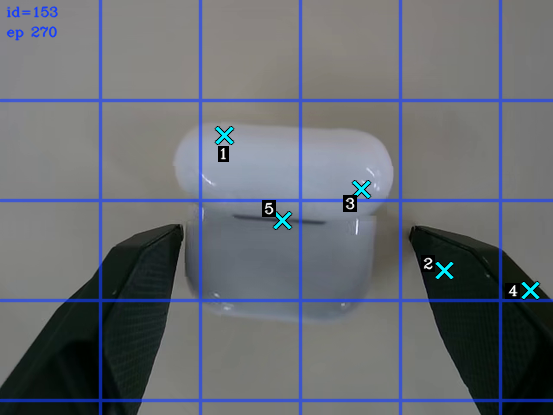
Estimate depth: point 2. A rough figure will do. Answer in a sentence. From where the picture was taken, point 2 is about 3 inches away.
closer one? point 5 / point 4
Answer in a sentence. In this photo, of point 5 and point 4, the one closer to the camera is point 4.
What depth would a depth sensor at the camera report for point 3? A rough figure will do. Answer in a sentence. Looking through the camera, point 3 is about 3 inches away.
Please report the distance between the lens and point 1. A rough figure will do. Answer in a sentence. The picture puts point 1 at a depth of 3 inches.
